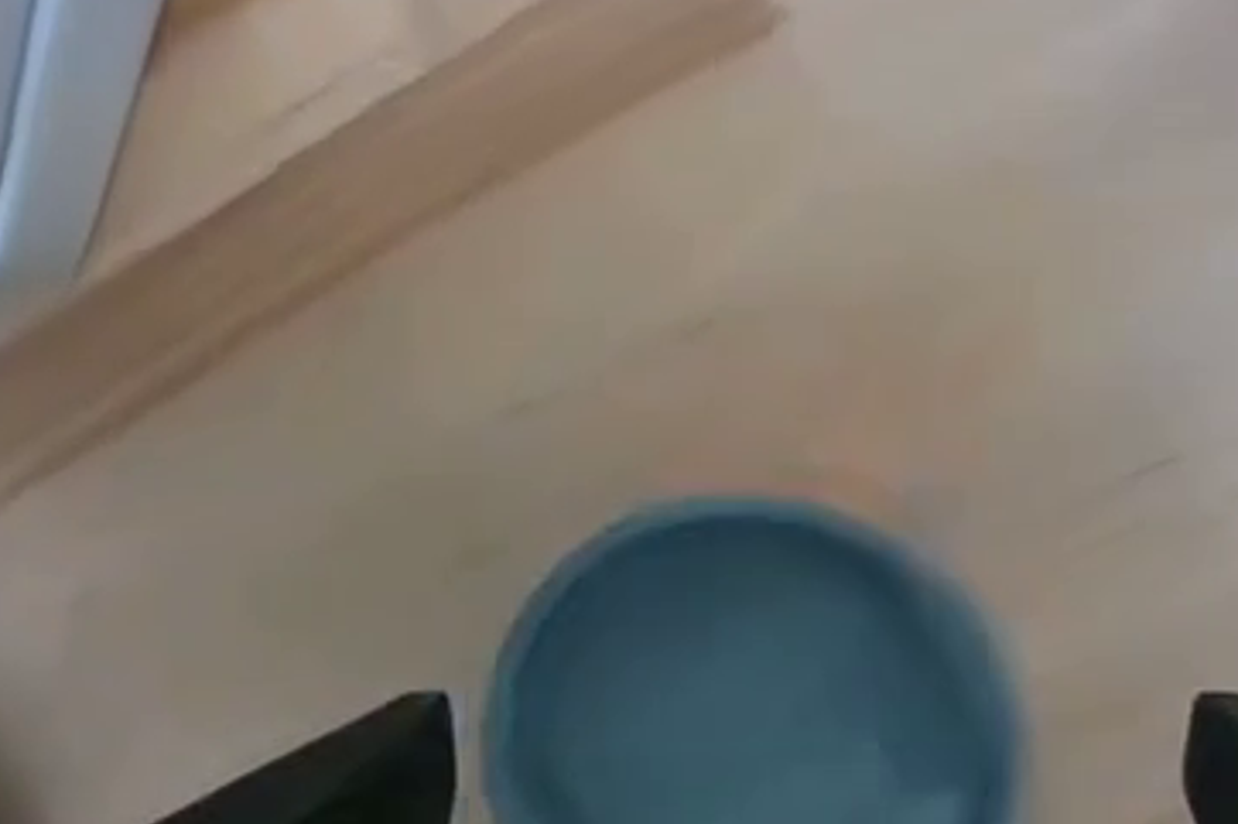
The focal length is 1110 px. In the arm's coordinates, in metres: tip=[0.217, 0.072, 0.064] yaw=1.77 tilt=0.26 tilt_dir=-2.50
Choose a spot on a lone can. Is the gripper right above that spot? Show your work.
Lone can: pixel (757, 753)
Going straight down, the gripper lands at: (835, 643)
Gap right in the image ~ -0.011 m
Gap up in the image ~ -0.016 m
Image right, in the arm's axes = (cos(yaw), sin(yaw)) = (cos(1.77), sin(1.77)) = (-0.198, 0.980)
Image up, in the arm's axes = (-sin(yaw), cos(yaw)) = (-0.980, -0.198)
Move = gap right * image right + gap up * image up = -0.011 * (-0.198, 0.980) + (-0.016) * (-0.980, -0.198) = (0.018, -0.008) m
Target = tip + move = (0.217, 0.072) + (0.018, -0.008) = (0.235, 0.064) m
Length of the move = sqrt(0.018**2 + (-0.008)**2) = 0.01970 m
Lined up (within 0.02 m)? 0.01970 < 0.02, so yes
